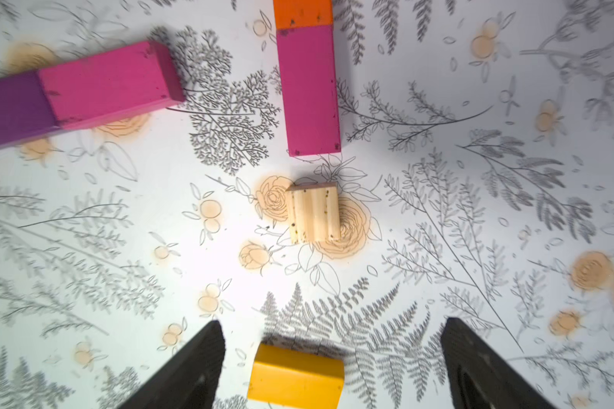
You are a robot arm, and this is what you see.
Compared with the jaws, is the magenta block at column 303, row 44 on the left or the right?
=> That's left.
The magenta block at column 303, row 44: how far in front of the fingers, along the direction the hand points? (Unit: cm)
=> I'd say 8 cm.
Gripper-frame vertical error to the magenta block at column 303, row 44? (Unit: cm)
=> It's 9 cm up in the gripper's frame.
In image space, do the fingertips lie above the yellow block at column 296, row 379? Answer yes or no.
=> Yes.
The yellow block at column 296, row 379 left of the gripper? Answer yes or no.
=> Yes
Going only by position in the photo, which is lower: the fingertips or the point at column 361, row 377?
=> In the photo, the point at column 361, row 377 appears lower than the fingertips.
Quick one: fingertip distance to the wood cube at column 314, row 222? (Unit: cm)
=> 6 cm.
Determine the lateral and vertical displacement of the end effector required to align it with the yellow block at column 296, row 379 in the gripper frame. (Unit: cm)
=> Shift 2 cm left and 9 cm down.
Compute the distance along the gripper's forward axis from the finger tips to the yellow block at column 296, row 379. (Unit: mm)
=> Around 34 mm forward.
